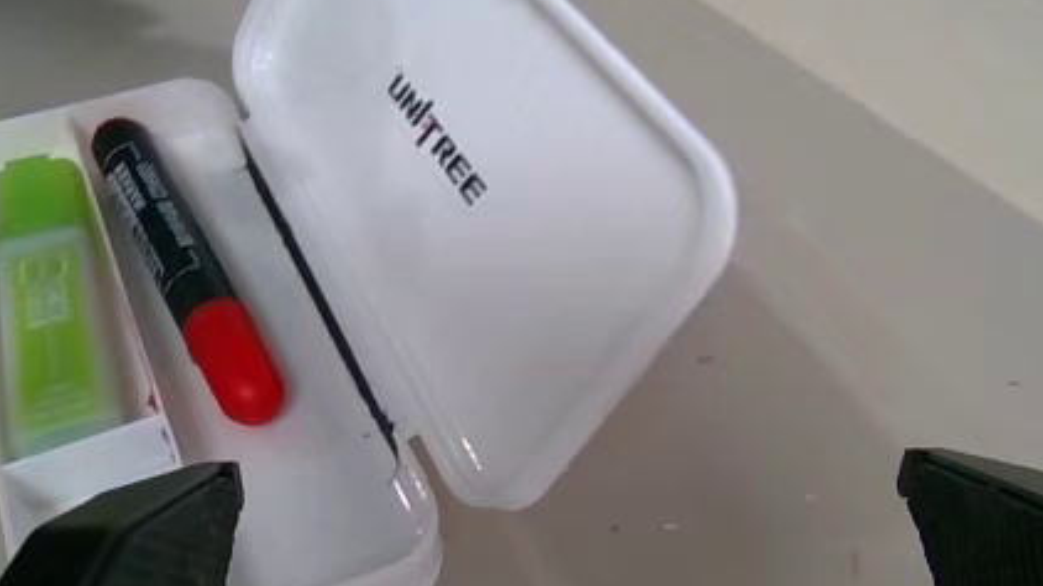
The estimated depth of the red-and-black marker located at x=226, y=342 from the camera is 240 millimetres.
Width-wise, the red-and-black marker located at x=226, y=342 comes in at 16 millimetres.
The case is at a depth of 222 millimetres.
